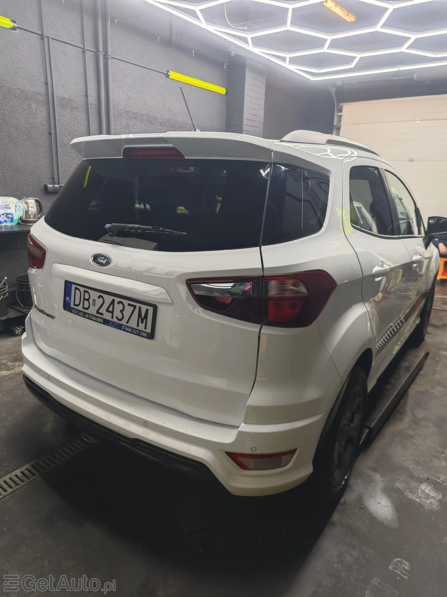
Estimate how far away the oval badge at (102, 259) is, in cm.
150.7
